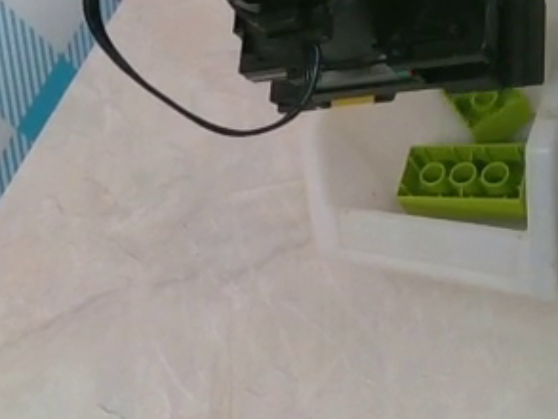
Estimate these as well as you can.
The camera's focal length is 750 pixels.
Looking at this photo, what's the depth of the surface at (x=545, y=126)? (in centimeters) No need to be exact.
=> 29 centimeters.
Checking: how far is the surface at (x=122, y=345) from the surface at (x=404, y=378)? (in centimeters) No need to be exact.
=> 19 centimeters.
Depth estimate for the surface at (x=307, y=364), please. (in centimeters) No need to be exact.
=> 38 centimeters.
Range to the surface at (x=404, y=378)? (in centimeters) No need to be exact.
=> 35 centimeters.
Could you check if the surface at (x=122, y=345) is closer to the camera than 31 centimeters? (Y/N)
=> N.
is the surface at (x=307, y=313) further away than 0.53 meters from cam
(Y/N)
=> N.
